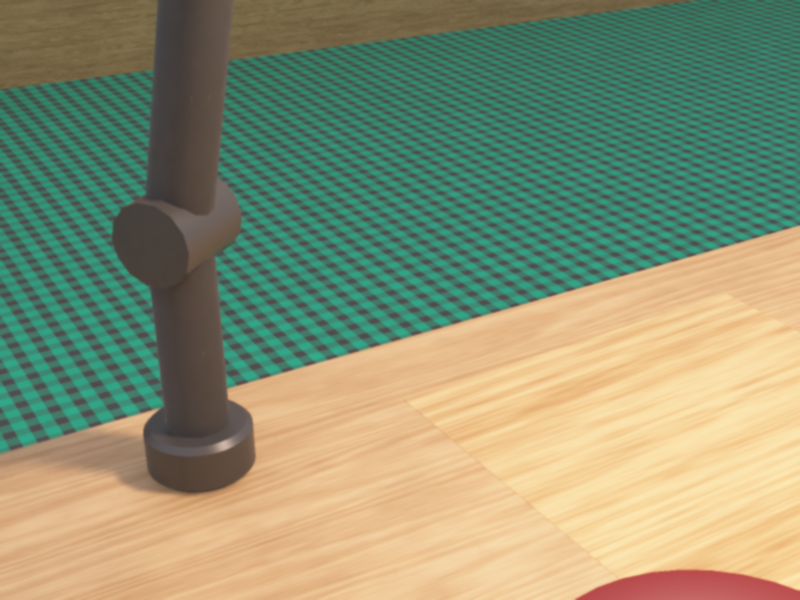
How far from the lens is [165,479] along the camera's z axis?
2.853 ft

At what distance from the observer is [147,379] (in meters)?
2.26

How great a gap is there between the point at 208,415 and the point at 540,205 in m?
2.12

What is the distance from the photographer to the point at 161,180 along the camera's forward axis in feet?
2.58

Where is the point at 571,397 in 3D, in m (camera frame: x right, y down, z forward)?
(0.125, 0.071, 0.971)

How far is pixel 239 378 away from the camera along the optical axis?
226.1cm

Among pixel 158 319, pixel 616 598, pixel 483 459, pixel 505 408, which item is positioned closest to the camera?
pixel 616 598

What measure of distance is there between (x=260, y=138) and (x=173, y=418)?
2.53 m

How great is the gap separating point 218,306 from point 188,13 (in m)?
0.20

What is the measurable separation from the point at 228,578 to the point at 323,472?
0.12 m

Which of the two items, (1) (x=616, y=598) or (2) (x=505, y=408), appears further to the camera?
(2) (x=505, y=408)

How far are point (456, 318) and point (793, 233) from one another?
1249 millimetres

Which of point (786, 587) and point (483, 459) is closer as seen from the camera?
point (786, 587)

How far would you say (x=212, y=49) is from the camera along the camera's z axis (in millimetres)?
745

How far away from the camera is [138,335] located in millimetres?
2408

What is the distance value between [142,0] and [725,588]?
3.33 metres

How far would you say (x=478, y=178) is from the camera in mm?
3067

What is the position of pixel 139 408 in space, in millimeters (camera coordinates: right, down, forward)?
(-427, 178, 2179)

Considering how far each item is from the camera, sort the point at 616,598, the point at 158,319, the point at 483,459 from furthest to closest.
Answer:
1. the point at 483,459
2. the point at 158,319
3. the point at 616,598

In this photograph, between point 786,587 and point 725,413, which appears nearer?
point 786,587

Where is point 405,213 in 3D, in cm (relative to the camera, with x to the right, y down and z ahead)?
(1.2, -18.8, 289.0)

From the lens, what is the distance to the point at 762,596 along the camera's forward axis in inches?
29.48

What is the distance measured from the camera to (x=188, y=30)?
73.5 cm
